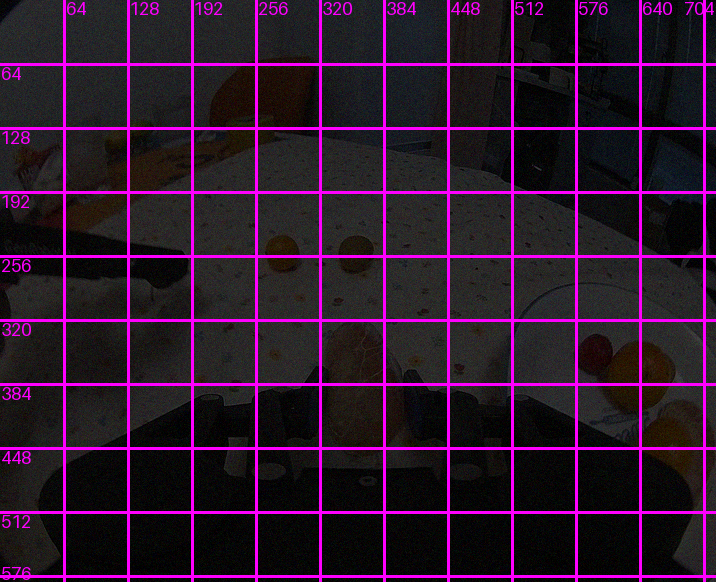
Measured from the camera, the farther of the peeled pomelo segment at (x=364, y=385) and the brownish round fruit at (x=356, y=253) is the brownish round fruit.
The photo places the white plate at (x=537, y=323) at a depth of 6.7 inches.
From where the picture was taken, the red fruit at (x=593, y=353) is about 6.6 inches away.
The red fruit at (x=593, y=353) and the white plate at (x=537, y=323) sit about 1.9 inches from each other.
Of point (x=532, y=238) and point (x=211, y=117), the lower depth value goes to point (x=532, y=238).
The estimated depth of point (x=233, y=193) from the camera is 13.7 inches.
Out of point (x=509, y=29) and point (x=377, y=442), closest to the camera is point (x=377, y=442).
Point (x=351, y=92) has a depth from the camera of 33.7 inches.
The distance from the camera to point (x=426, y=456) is 5.7 inches.
